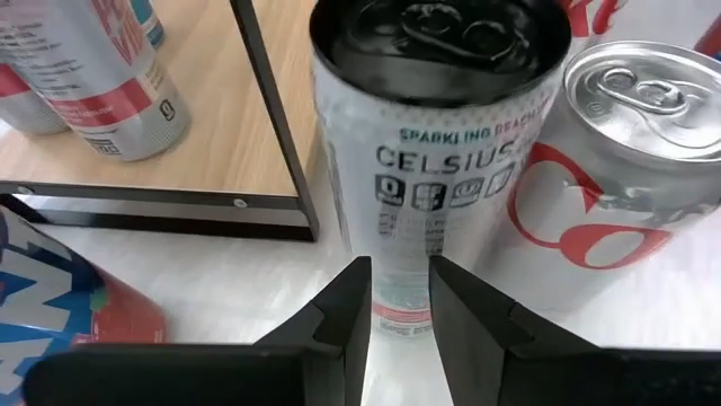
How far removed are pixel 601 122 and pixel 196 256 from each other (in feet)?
0.708

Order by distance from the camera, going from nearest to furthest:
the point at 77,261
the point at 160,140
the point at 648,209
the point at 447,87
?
the point at 447,87 < the point at 648,209 < the point at 77,261 < the point at 160,140

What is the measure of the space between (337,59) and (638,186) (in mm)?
93

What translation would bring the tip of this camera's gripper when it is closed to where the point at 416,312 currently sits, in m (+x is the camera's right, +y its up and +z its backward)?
(0.011, -0.023, -0.036)

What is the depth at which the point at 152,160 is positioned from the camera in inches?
8.11

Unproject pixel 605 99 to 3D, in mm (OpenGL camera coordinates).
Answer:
(74, 33, -110)

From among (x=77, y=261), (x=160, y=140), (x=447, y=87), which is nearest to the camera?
(x=447, y=87)

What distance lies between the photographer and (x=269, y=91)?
12.9 centimetres

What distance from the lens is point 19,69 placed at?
0.154 m

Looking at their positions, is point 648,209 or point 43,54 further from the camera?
point 43,54

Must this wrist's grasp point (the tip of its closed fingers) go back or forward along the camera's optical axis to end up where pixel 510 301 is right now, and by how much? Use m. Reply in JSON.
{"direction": "back", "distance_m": 0.035}

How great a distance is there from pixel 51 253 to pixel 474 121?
0.145 metres

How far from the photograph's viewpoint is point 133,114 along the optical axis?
0.183 metres

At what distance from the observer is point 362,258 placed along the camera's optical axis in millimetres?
102

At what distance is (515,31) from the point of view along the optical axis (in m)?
0.075

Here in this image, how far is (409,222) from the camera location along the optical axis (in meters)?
0.092

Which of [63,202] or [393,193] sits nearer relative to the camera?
[393,193]

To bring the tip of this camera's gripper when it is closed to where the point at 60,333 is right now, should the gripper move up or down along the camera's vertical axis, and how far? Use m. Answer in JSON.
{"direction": "down", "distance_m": 0.024}

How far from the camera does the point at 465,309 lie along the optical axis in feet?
0.242

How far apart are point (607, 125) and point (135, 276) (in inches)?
9.67

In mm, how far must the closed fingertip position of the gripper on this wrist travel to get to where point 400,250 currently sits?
8

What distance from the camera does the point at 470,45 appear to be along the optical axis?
0.073 metres

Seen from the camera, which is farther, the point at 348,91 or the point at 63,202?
the point at 63,202

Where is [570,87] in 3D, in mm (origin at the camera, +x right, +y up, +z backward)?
(66, 38, -115)

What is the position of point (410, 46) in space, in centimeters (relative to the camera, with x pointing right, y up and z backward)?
(0.9, 3.2, -7.3)

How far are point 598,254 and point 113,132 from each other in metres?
0.224

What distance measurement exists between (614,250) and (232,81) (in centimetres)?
23.2
